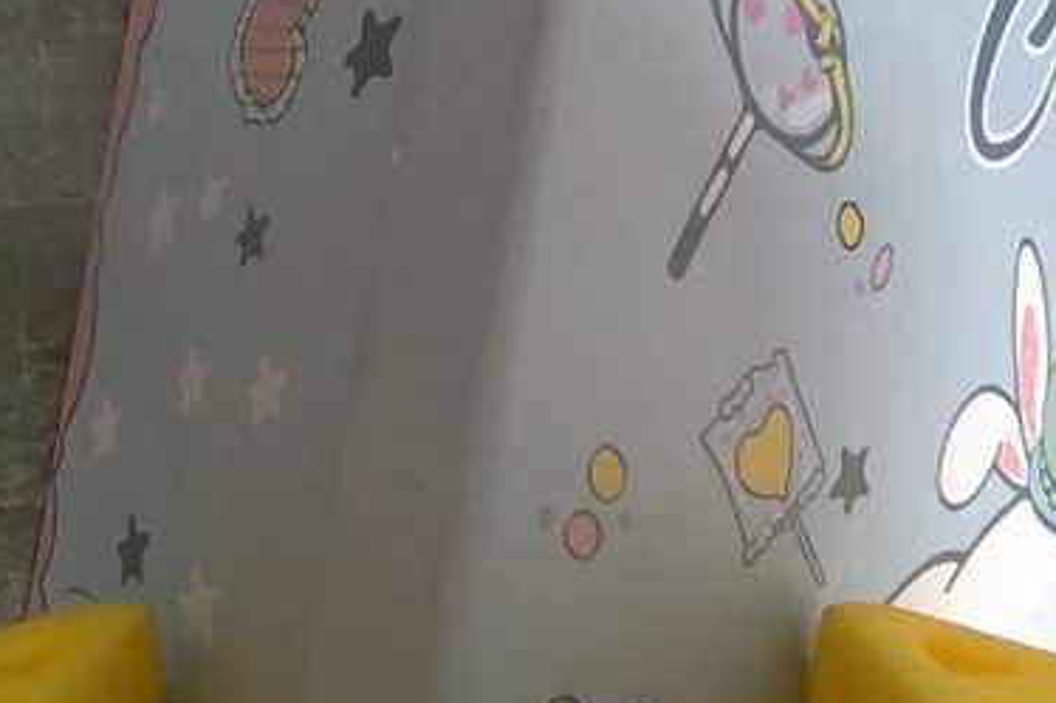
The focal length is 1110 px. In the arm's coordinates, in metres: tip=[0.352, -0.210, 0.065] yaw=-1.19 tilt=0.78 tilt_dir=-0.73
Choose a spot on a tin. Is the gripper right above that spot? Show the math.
Tin: at (710, 272)
Going straight down, the gripper lands at: (483, 656)
Offset right in the picture ≈ 0.005 m
Offset up in the picture ≈ 0.034 m
Picture right, in the arm's axes = (cos(yaw), sin(yaw)) = (cos(-1.19), sin(-1.19)) = (0.372, -0.928)
Picture up, in the arm's axes = (-sin(yaw), cos(yaw)) = (0.928, 0.372)
Move = offset right × picture right + offset up × picture up = 0.005 × (0.372, -0.928) + 0.034 × (0.928, 0.372) = (0.033, 0.008) m
Target = tip + move = (0.352, -0.210) + (0.033, 0.008) = (0.385, -0.202) m
Distance to move = √(0.033² + 0.008²) = 0.034 m
Lined up (within 0.02 m)? 0.034 ≥ 0.02, so no
